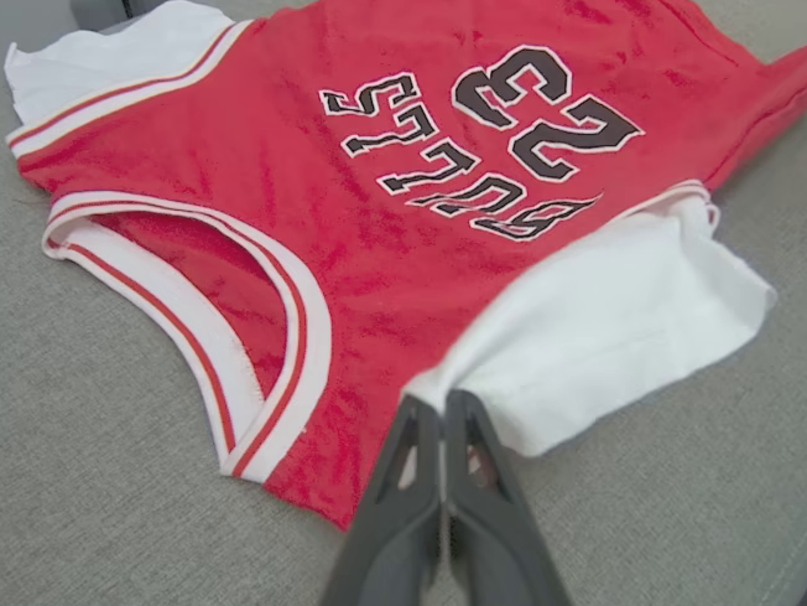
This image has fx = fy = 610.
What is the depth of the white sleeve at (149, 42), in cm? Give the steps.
Actual size ≈ 12.7 cm
Endpoints: (12, 88), (226, 17)
Size in the image = √((226 − 12)² + (88 − 17)²) = 225 px
Distance = focal length × actual size / size in the image = 610 × 12.7 / 225 = 34.4 cm
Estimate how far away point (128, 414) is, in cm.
22.8
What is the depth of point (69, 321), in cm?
24.4
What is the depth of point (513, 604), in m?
0.069
